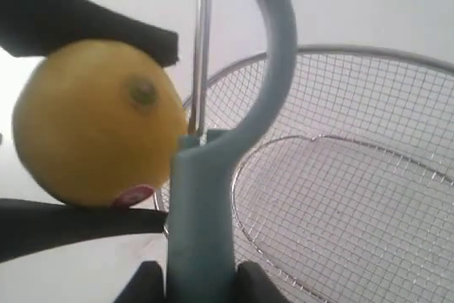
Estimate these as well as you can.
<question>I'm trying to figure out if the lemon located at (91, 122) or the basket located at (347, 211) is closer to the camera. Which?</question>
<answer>Pretty sure it's the lemon.</answer>
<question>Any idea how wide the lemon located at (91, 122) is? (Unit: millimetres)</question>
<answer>Probably around 56 millimetres.</answer>
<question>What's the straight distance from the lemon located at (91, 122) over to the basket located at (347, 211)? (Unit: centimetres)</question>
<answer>~26.0 centimetres</answer>
